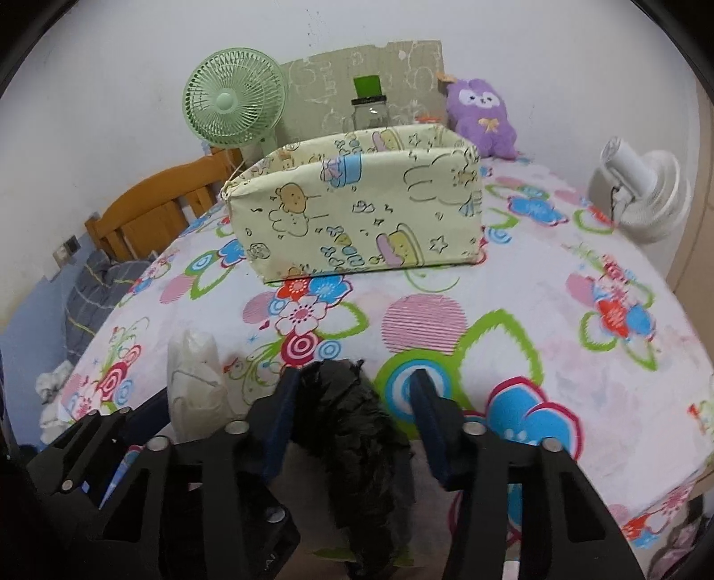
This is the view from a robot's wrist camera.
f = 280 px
Along the viewing direction, how far away is the floral table at pixel column 558, row 312?
158mm

I need to know which of the black cloth at pixel column 357, row 437 and the yellow fabric box at pixel column 357, row 214 is farther from the camera.
the yellow fabric box

distance from camera to the point at column 308, row 487?
114mm

Give an estimate of the distance between the black cloth at pixel column 357, row 437 and the floral table at pixel column 558, row 312.
163mm

